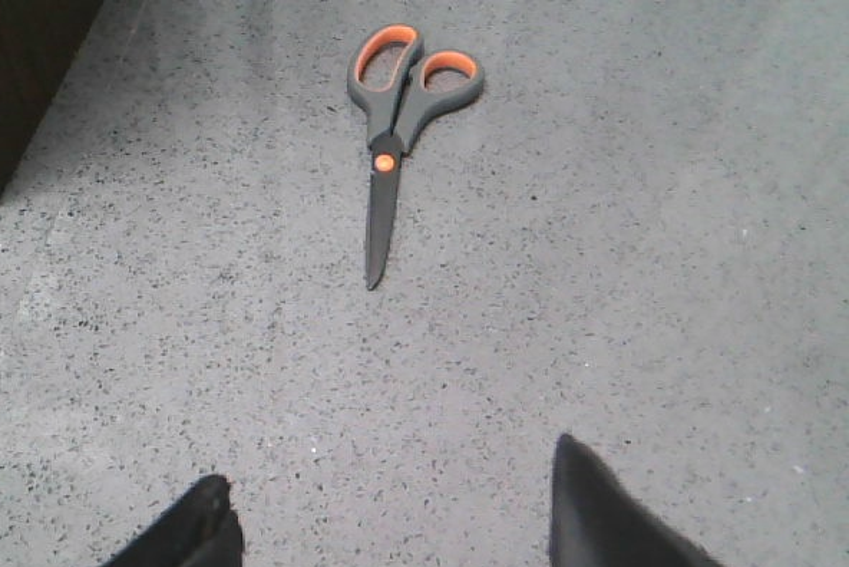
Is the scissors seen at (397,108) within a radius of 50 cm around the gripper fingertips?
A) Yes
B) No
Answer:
A)
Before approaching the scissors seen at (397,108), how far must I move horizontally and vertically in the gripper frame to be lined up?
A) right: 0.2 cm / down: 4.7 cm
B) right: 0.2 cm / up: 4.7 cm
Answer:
B)
